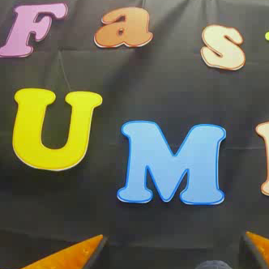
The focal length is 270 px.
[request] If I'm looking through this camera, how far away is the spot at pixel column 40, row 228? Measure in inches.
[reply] 33 in
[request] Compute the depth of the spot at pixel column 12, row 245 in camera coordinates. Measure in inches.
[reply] 32 in
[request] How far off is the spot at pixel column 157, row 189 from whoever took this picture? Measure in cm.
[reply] 84 cm
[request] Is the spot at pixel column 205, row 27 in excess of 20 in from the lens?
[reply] yes
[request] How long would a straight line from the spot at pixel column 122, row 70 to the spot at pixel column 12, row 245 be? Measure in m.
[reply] 0.84 m
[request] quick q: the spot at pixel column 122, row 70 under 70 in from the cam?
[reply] yes
